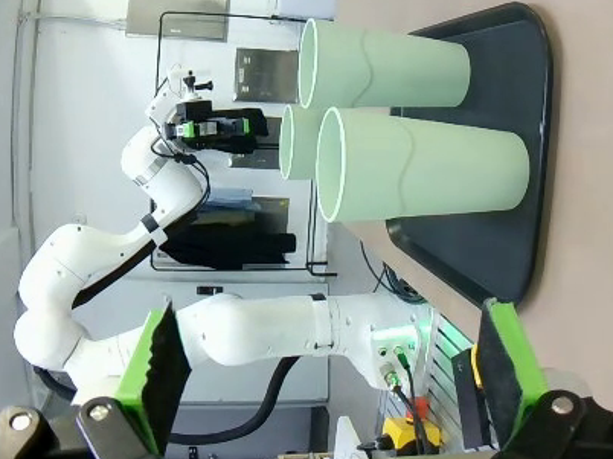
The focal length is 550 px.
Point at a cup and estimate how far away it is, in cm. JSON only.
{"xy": [385, 165], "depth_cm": 38.6}
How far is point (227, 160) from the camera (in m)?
4.207
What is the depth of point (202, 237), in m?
4.115
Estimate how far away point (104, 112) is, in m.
4.067
